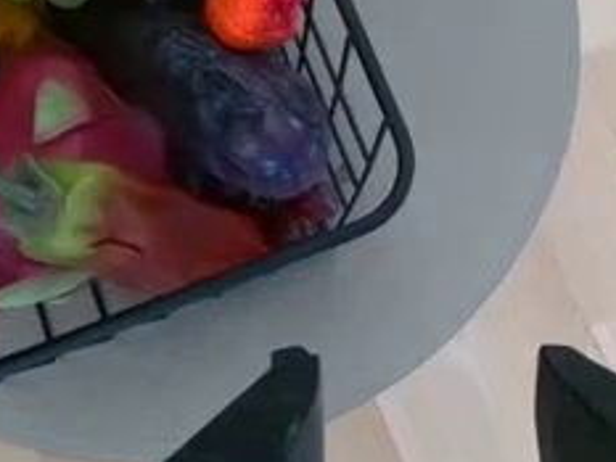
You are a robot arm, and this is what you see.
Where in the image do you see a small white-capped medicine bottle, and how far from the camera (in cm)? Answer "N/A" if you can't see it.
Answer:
N/A
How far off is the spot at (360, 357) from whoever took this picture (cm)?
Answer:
36.2 cm.
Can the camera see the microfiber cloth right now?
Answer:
Nope.
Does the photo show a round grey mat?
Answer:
Yep.
